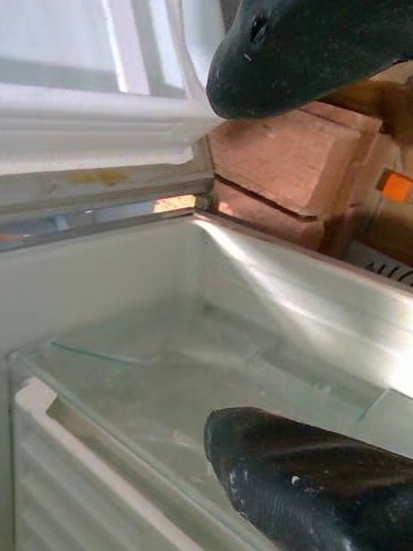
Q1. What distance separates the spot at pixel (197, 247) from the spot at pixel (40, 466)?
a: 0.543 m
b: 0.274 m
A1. b: 0.274 m

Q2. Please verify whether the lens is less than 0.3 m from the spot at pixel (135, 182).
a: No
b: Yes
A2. a: No

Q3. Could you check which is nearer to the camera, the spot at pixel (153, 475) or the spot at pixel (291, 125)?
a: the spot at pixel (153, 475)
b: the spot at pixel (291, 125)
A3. a: the spot at pixel (153, 475)

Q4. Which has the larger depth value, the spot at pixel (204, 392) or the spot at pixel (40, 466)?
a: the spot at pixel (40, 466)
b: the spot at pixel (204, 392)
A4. b: the spot at pixel (204, 392)

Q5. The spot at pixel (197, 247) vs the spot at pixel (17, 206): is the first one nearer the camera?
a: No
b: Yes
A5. a: No

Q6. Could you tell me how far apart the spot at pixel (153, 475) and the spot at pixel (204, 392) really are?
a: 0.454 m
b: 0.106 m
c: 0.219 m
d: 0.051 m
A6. b: 0.106 m

